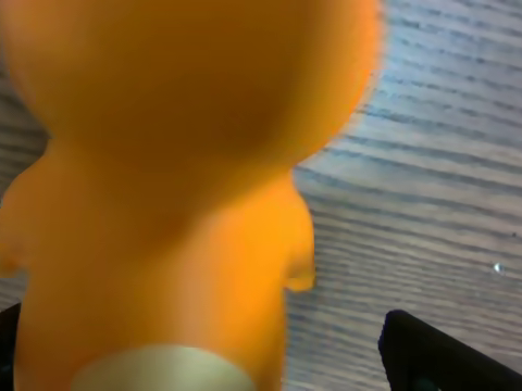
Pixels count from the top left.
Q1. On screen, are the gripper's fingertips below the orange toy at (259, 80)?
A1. Yes.

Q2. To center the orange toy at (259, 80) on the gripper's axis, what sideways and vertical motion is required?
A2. Right: 14 mm; up: 58 mm.

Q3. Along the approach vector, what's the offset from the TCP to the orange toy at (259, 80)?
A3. 30 mm.

